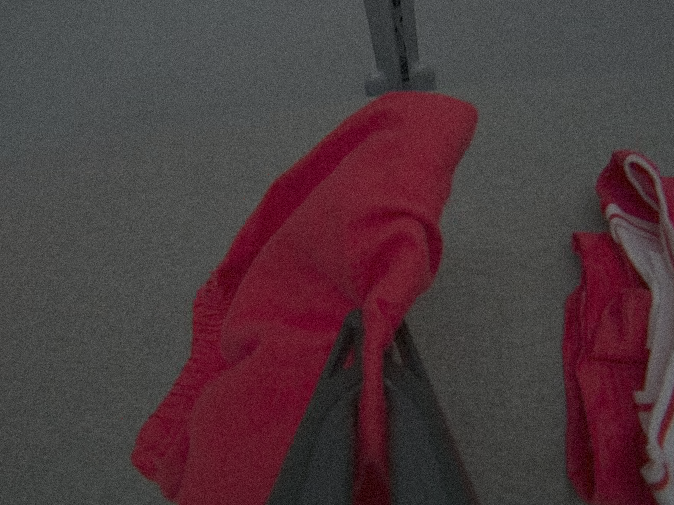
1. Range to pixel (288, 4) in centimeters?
~55.2 cm
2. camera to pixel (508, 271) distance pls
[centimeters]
~19.9 cm
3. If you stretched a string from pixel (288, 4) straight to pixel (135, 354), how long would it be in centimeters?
~51.9 cm
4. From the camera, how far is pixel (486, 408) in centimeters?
~16.3 cm
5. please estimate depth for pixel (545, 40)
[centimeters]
~52.7 cm
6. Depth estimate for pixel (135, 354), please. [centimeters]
~23.2 cm
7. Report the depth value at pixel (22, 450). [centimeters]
~21.8 cm
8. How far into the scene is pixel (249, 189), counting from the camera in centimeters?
~29.9 cm
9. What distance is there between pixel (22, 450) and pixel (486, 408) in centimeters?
~26.4 cm
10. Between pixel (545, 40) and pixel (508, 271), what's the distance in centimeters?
~49.4 cm
